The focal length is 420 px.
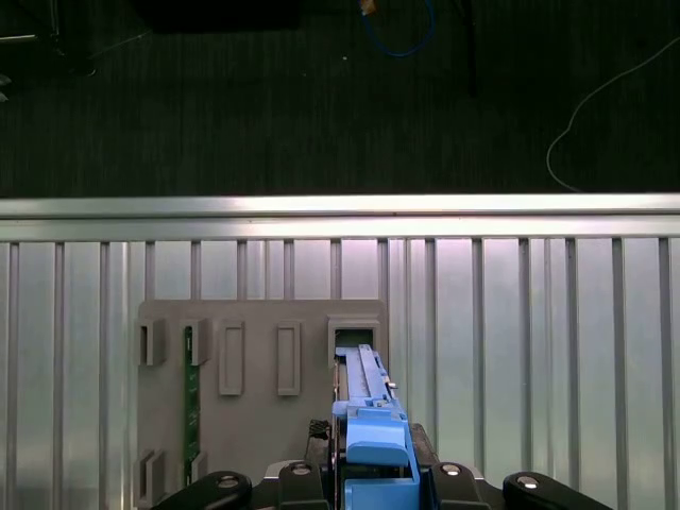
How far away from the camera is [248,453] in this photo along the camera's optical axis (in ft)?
1.124

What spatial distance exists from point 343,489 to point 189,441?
0.261 m

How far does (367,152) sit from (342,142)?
7.2 cm

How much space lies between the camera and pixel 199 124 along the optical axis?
115.6cm

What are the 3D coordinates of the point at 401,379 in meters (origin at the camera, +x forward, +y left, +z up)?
(0.352, -0.051, -0.100)

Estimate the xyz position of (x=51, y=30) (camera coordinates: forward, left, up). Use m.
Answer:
(1.072, 0.744, 0.593)

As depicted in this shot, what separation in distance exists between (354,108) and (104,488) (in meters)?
1.040

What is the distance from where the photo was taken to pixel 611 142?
116.1 centimetres

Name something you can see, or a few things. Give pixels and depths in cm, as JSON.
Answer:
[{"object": "fixture", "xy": [259, 424], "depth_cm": 34.3}, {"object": "green board", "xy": [191, 393], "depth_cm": 33.0}]

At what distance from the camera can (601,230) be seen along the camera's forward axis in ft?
1.158

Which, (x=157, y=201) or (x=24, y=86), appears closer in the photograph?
(x=157, y=201)

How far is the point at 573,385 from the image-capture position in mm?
352

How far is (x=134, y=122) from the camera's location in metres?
1.159

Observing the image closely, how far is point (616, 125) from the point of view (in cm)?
116.5

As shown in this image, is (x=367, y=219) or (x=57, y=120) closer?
(x=367, y=219)

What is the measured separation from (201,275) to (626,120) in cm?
129.1

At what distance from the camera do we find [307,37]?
1.169 meters
